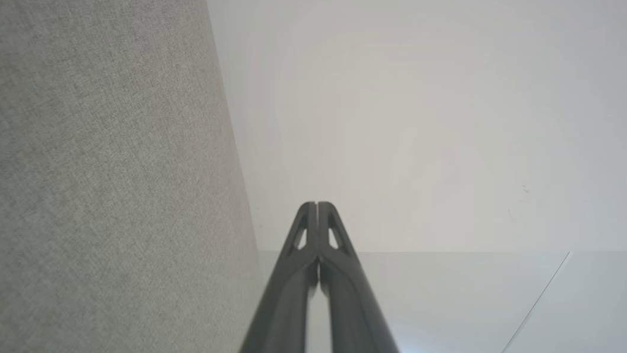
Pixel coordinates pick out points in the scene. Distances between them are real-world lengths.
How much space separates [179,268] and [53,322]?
4.34 inches

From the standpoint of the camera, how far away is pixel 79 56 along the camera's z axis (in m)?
0.148

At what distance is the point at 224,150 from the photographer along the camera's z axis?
362 millimetres

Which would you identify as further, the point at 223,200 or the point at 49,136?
the point at 223,200

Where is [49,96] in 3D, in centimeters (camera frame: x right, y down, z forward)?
(-12.4, -3.7, 13.3)

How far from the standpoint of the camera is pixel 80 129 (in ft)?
0.496

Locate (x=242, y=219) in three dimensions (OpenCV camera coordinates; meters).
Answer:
(-0.107, 0.065, 0.451)

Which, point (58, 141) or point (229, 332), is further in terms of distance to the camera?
point (229, 332)

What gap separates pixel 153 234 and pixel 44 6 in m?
0.148

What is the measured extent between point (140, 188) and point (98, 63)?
3.19 inches

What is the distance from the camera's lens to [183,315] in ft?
0.860

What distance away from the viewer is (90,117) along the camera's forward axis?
157mm

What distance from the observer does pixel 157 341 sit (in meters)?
0.226

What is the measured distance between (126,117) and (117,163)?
3.0 cm

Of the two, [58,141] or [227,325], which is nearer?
[58,141]

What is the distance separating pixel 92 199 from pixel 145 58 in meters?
0.104

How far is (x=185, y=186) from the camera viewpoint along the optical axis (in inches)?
10.19

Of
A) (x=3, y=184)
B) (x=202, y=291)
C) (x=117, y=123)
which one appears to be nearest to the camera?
(x=3, y=184)

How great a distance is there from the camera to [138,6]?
0.192m

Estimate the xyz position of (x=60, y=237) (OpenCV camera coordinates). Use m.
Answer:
(-0.125, 0.030, 0.144)

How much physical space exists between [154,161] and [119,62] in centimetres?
7.0

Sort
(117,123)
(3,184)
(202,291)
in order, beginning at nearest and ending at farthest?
(3,184), (117,123), (202,291)

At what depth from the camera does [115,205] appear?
0.584ft
